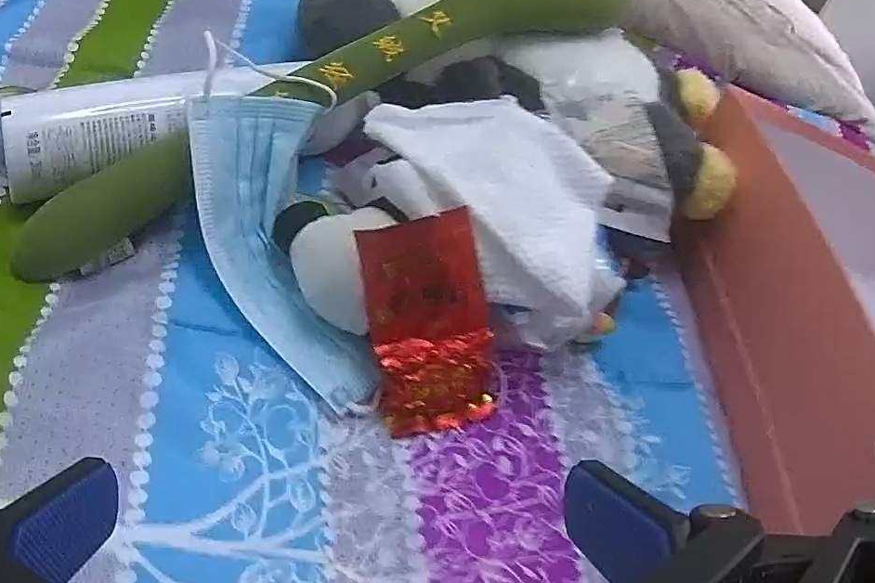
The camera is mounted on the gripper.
> From the middle of the image, which direction, left or right, should a sideways sweep go so that it reaches the border having never met the mask?
Right.
> Viewed in portrait after a clockwise quarter-turn, does the box at pixel <809, 371> lie toward the bottom or top?
Bottom.
> Which side of the red packet at pixel <428, 325>, right or left from the camera's view, is farther from the penguin toy for a hand to reach in?
Left.
> Which way, right or left in the image, would the white tube be shoved if the mask were pushed straight into it?
Left.
> With image rows numbered from the top starting at zero, is the row number of the red packet at pixel <428, 325> smaller than that of the mask?
No.
> Scrolling through this picture from its lower end, which of the white tube or the red packet at pixel <428, 325> do you come across first?
The red packet.
